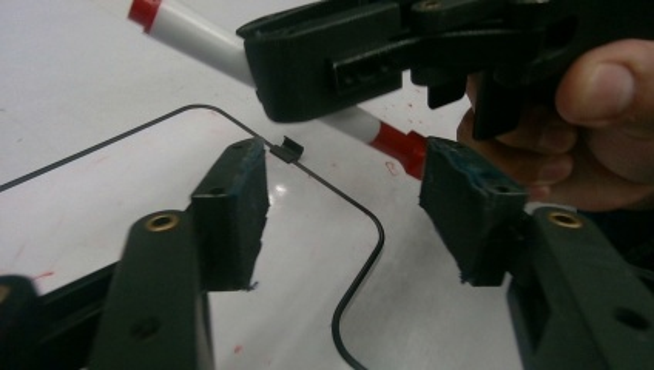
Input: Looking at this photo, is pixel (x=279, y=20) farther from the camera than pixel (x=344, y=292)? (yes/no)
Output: No.
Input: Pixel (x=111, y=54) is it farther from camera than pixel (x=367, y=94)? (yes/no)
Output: Yes.
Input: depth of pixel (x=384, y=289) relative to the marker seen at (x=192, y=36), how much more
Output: Around 0.098 m.
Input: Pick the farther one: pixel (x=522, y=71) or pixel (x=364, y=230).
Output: Pixel (x=364, y=230).
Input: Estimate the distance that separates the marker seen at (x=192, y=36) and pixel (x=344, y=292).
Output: Around 0.134 m.
